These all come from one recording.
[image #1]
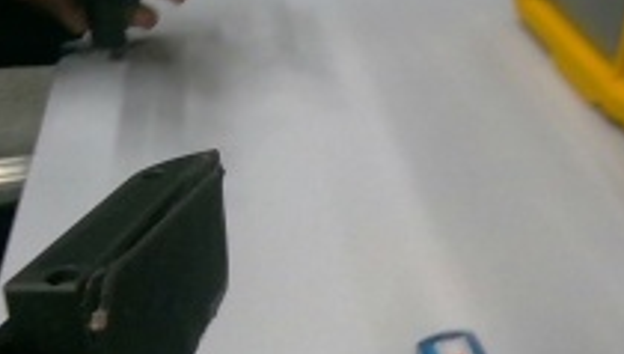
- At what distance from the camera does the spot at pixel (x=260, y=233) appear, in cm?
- 33.5 cm
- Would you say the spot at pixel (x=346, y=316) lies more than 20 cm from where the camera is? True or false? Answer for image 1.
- true
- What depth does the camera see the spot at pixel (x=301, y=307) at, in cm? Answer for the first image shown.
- 29.6 cm
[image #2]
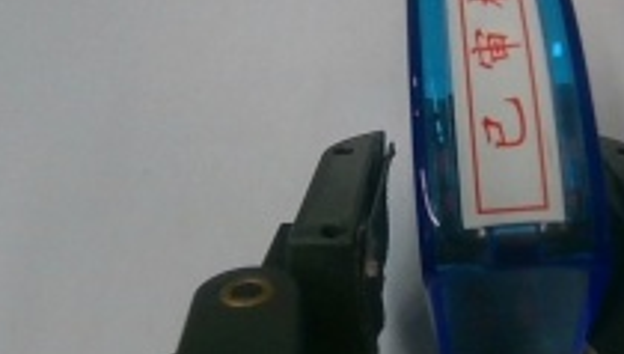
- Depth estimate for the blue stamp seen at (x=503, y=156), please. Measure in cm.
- 6.4 cm
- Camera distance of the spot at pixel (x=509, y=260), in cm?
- 6.3 cm
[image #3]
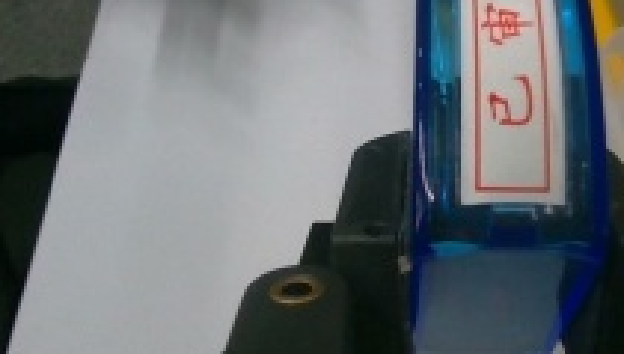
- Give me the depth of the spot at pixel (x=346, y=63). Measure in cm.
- 42.9 cm
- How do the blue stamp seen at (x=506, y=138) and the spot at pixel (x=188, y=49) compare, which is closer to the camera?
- the blue stamp seen at (x=506, y=138)
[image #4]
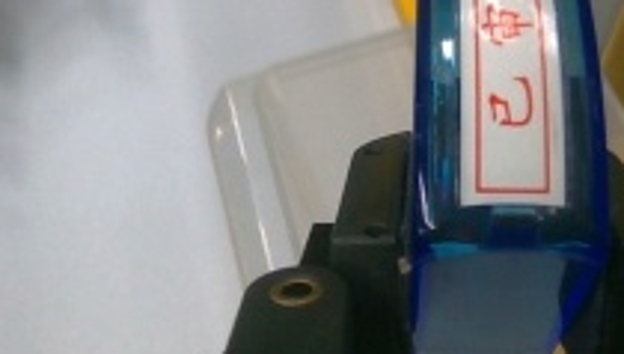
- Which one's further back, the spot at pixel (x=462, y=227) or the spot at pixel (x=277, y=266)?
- the spot at pixel (x=277, y=266)
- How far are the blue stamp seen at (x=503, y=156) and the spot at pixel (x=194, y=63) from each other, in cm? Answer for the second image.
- 10.8 cm
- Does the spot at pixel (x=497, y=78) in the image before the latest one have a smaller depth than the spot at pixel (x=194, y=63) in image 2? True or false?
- true
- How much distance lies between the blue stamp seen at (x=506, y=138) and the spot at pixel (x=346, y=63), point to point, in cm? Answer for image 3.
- 36.4 cm
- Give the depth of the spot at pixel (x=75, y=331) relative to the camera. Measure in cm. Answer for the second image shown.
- 13.3 cm
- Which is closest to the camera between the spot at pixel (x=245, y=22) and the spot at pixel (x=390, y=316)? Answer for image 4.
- the spot at pixel (x=390, y=316)
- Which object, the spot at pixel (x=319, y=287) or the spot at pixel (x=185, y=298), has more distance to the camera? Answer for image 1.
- the spot at pixel (x=319, y=287)
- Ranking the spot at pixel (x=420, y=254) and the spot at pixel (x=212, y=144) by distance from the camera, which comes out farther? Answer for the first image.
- the spot at pixel (x=212, y=144)
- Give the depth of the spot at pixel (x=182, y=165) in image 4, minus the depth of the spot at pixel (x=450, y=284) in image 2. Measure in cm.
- 29.6 cm
